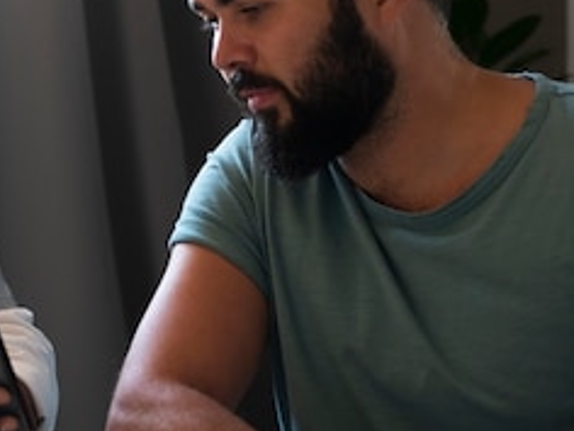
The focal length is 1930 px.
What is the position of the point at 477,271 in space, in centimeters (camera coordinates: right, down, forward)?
(16, 5, 160)

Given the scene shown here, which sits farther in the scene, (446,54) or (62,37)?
(62,37)

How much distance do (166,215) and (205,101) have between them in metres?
0.18

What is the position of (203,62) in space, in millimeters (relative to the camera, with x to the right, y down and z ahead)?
(-124, -226, 2851)

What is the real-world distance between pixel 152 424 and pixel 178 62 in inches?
54.7

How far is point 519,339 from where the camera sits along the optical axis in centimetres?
158

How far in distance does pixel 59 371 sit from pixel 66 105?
0.39 m

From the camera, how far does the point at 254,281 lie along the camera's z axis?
5.53 feet

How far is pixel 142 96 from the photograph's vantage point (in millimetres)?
2789

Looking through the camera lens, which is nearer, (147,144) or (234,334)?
(234,334)

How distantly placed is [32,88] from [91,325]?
0.36 meters

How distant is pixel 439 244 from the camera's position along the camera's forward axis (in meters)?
1.61

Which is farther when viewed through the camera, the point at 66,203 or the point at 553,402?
the point at 66,203

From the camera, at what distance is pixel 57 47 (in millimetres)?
2701

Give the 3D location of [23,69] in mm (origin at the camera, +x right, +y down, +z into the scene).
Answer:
(-370, -206, 2694)

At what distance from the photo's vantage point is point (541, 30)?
3.10 m

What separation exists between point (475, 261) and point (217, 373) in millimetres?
236

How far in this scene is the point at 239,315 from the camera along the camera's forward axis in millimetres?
1671

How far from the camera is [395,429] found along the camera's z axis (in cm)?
162

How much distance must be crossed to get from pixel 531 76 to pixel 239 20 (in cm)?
26

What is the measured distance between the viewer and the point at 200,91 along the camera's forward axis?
9.39 ft
